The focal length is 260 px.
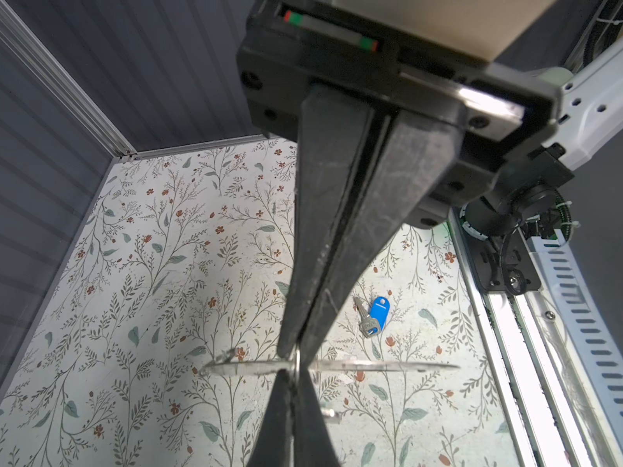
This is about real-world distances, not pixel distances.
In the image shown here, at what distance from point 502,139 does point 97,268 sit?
24.11 inches

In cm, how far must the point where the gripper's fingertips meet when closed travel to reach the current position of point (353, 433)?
27.8

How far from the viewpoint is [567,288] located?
0.357 metres

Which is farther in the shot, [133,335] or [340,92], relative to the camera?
[133,335]

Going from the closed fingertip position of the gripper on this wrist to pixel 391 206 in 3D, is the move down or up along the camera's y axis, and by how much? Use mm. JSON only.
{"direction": "up", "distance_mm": 58}

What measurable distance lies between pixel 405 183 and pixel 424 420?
32.9cm

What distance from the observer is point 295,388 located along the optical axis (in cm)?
8.2

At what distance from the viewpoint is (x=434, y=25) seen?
7.7 cm

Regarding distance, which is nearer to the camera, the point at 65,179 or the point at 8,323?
the point at 8,323

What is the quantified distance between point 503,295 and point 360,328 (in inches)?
7.42

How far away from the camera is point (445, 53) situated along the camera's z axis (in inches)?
3.22

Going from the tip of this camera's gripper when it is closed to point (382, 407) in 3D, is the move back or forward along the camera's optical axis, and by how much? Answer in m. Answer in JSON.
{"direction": "forward", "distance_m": 0.225}

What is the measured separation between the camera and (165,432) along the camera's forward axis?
0.329 m

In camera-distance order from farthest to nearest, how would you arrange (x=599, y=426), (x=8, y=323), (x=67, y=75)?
(x=67, y=75), (x=8, y=323), (x=599, y=426)

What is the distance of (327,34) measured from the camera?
3.19 inches

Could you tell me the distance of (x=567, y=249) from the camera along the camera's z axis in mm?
380

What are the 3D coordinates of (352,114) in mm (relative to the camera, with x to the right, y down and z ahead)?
(12, -32, 77)

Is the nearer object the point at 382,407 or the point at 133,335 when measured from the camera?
the point at 382,407

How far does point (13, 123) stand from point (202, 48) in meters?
0.372

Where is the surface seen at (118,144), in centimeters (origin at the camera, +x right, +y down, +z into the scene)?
(-50.8, -21.8, 64.8)

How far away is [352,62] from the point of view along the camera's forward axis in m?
0.079

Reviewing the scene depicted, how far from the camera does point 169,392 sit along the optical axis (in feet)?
1.157

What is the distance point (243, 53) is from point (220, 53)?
1.703ft

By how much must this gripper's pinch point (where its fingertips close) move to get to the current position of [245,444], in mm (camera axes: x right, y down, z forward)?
(-74, 191, 221)

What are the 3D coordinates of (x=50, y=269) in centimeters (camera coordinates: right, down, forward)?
(-53.1, 6.9, 49.0)

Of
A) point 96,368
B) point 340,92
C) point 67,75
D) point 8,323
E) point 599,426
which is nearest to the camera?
point 340,92

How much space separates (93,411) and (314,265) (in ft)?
1.555
